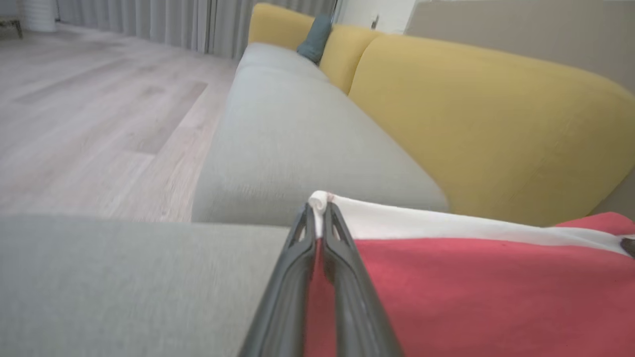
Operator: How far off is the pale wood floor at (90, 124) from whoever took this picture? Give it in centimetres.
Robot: about 102.2 centimeters
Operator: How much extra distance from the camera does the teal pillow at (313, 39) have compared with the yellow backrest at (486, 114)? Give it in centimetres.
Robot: about 144.0 centimeters
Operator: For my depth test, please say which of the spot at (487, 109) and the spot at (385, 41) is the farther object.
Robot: the spot at (385, 41)
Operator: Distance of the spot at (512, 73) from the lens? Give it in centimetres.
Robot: about 53.6 centimeters
